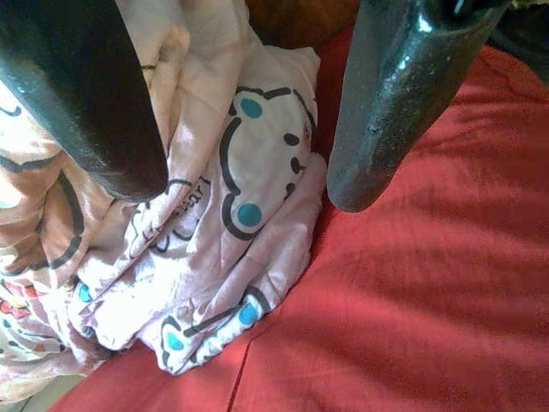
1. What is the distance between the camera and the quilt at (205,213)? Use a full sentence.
The estimated depth of the quilt at (205,213) from the camera is 15.1 in.
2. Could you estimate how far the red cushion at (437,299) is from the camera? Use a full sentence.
The red cushion at (437,299) appears at a camera distance of 7.3 in.
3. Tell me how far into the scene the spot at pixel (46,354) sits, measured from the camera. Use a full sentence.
The spot at pixel (46,354) has a depth from the camera of 29.9 in.
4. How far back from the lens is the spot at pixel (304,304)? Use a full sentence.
The spot at pixel (304,304) has a depth from the camera of 11.7 in.
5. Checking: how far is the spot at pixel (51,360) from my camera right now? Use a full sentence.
The camera is separated from the spot at pixel (51,360) by 30.1 in.
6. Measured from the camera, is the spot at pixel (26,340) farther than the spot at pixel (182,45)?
yes
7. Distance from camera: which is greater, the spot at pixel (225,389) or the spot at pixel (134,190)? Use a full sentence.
Between the spot at pixel (225,389) and the spot at pixel (134,190), the object deeper in the scene is the spot at pixel (225,389).
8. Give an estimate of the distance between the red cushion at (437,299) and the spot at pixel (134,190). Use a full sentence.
Between the red cushion at (437,299) and the spot at pixel (134,190), the distance is 6.5 in.
